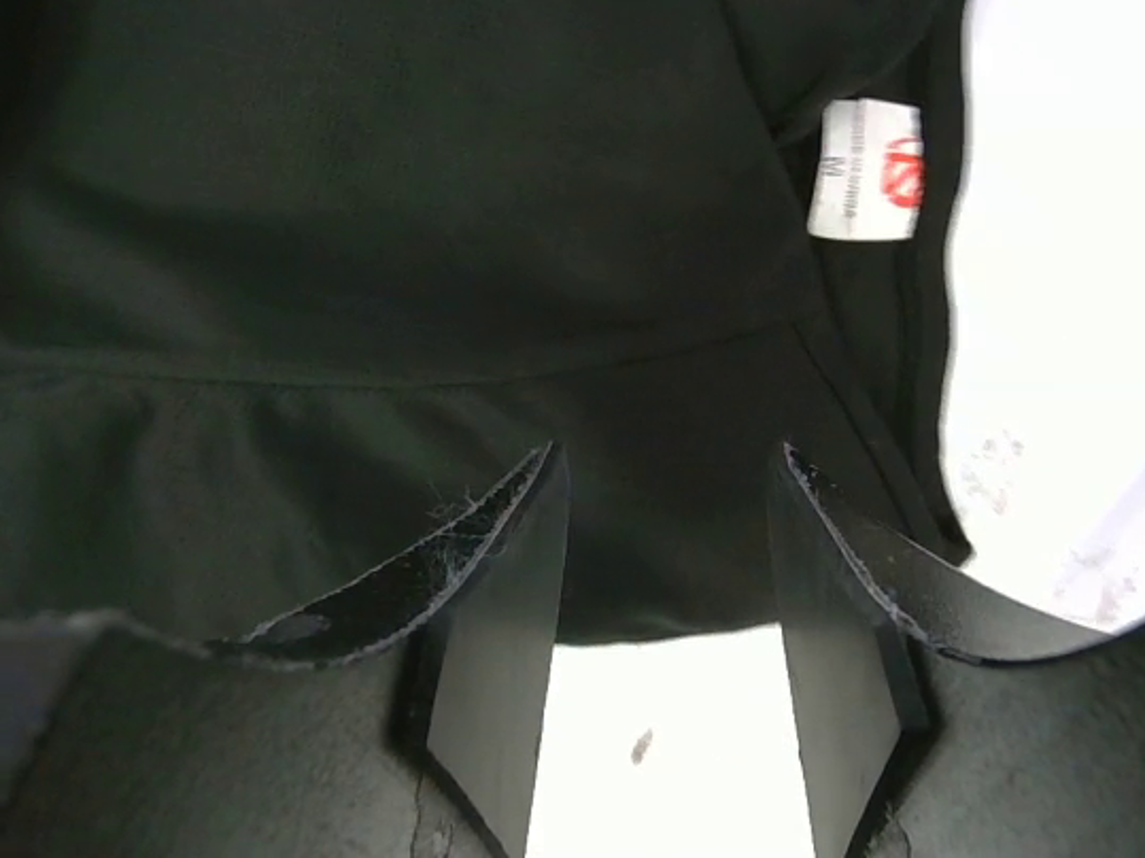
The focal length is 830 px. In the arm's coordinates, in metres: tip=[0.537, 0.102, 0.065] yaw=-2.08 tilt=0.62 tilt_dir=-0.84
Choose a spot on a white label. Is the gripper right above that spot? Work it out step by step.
White label: at (869, 166)
Where the gripper would land: (624, 389)
Gap right in the picture ≈ 0.057 m
Gap up in the picture ≈ 0.049 m
Picture right, in the arm's axes = (cos(yaw), sin(yaw)) = (cos(-2.08), sin(-2.08)) = (-0.487, -0.873)
Picture up, in the arm's axes = (-sin(yaw), cos(yaw)) = (0.873, -0.487)
Move = gap right × picture right + gap up × picture up = 0.057 × (-0.487, -0.873) + 0.049 × (0.873, -0.487) = (0.015, -0.074) m
New position = tip + move = (0.537, 0.102) + (0.015, -0.074) = (0.552, 0.028) m
Distance to move = √(0.015² + (-0.074)²) = 0.076 m
Lined up (within 0.02 m)? 0.076 ≥ 0.02, so no
